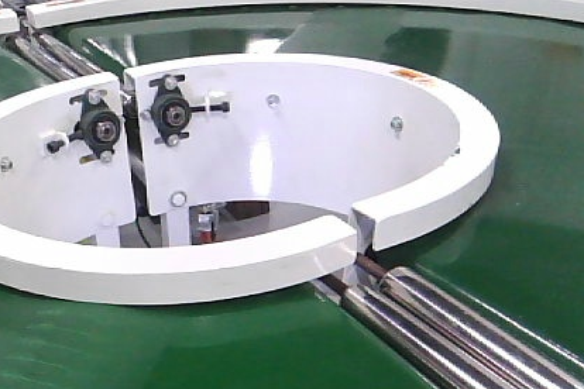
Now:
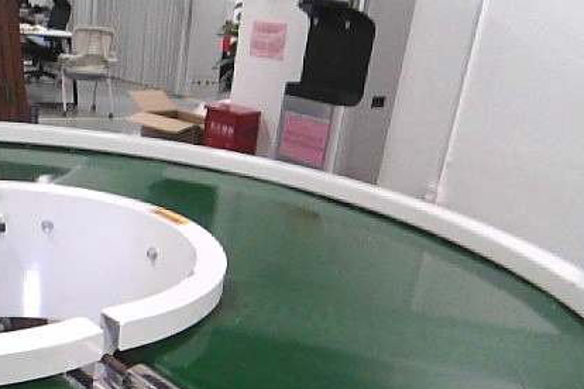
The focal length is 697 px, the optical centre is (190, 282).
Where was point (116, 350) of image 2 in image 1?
[368, 248]
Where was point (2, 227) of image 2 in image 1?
[225, 107]
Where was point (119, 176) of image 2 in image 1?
[348, 32]
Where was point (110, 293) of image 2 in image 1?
[348, 172]
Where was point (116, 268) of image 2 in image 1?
[352, 143]
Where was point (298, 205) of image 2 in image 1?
[578, 44]
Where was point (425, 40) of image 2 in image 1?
out of view
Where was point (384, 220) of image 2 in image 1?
out of view
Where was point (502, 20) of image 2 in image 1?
out of view
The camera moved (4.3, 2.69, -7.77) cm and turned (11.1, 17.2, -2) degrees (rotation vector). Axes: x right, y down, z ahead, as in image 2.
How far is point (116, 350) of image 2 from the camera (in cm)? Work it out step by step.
In image 1: (368, 248)
Lens distortion: small
Without the rotation = (368, 248) rotated by (-11.1, -17.2, 2) degrees = (154, 386)
Shift in x = 154 − 116 = 38 px
Pixels from centre = 154 − 190 = -36 px
Depth = (focal length × move right − pixels from centre × move ahead) / shift = (697 × 4.3 − (-36) × (-7.77)) / 38 = (2997.1 − 279.72) / 38 = 2717.38 / 38 = 71.5 cm
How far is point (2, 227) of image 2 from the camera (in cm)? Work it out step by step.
In image 1: (225, 107)
Lens distortion: small
Without the rotation = (225, 107) rotated by (-11.1, -17.2, 2) degrees = (17, 241)
Shift in x = 17 − 2 = 15 px
Pixels from centre = 17 − 190 = -173 px
Depth = (focal length × move right − pixels from centre × move ahead) / shift = (697 × 4.3 − (-173) × (-7.77)) / 15 = (2997.1 − 1344.21) / 15 = 1652.89 / 15 = 110.2 cm
